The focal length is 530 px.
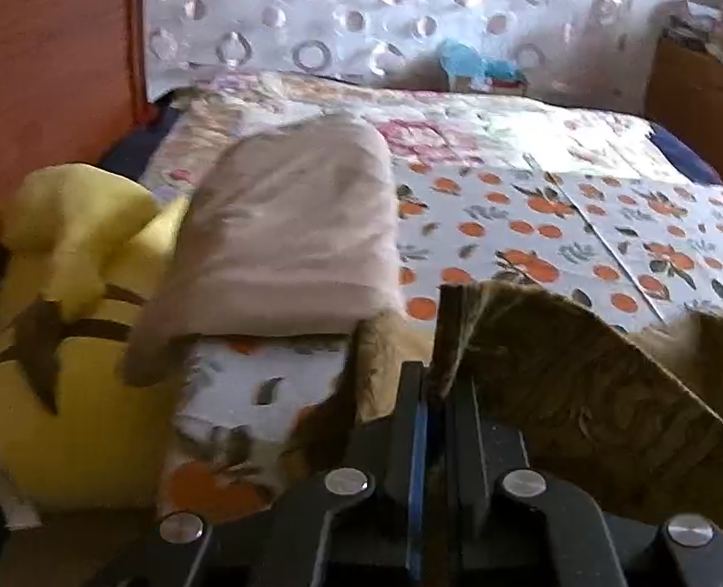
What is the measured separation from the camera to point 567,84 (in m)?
2.03

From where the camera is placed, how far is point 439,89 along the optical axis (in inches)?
80.57

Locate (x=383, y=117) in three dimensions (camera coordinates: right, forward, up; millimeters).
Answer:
(48, 1275, 437)

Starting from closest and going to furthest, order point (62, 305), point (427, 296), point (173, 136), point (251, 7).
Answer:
point (427, 296), point (62, 305), point (173, 136), point (251, 7)

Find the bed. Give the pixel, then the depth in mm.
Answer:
(709,231), 409 mm

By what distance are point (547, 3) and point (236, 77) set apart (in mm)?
1341

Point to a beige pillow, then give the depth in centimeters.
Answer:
[296,231], 31.6 centimeters

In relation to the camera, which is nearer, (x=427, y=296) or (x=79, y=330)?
(x=427, y=296)

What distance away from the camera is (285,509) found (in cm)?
6.9

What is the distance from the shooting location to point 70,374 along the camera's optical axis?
1.129ft

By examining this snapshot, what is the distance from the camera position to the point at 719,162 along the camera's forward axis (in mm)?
1640

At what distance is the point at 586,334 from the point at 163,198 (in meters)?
0.75

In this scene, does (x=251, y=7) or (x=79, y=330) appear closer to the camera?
(x=79, y=330)

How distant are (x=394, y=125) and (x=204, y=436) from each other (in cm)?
112.5

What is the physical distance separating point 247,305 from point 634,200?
0.37m

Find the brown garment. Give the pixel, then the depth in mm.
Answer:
(623, 421), 114 mm

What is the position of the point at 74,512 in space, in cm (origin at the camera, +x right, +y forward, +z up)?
(-21.9, 33.2, -16.5)

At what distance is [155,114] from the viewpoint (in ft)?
3.83

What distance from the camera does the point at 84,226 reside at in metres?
0.42

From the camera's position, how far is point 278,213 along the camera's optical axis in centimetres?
33.0

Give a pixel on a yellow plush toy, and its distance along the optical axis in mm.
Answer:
(63, 361), 349 mm
